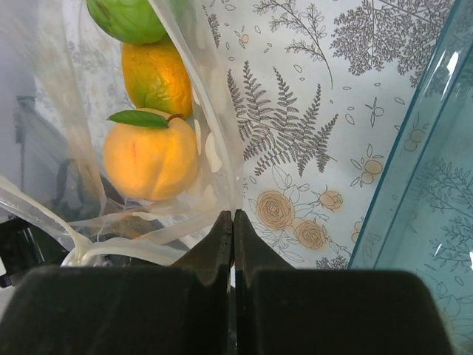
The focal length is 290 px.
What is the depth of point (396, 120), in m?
0.21
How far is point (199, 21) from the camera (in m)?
0.27
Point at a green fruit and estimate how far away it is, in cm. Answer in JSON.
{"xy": [130, 21], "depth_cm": 21.8}
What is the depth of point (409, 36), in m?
0.19
